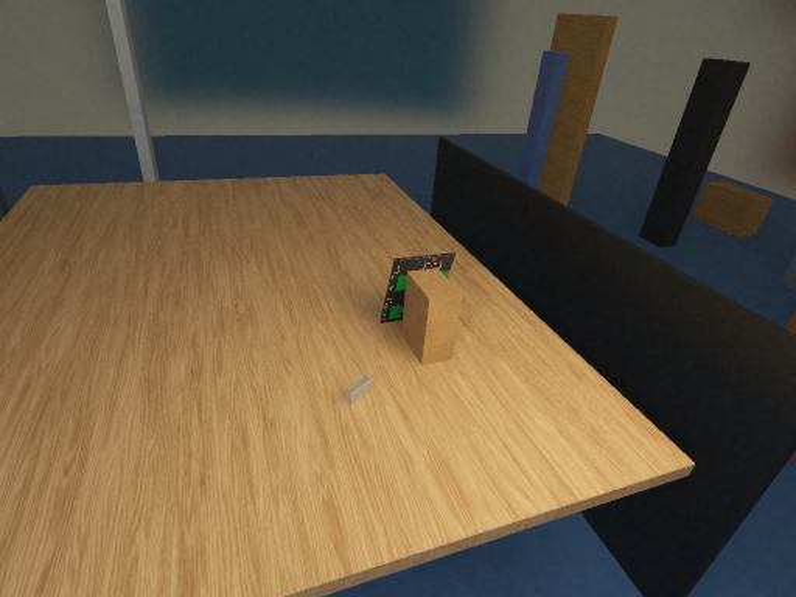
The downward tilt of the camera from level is 31 degrees.
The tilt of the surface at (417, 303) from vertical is 0 degrees.
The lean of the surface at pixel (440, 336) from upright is 0 degrees.
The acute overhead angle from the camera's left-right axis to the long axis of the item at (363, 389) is 52 degrees.
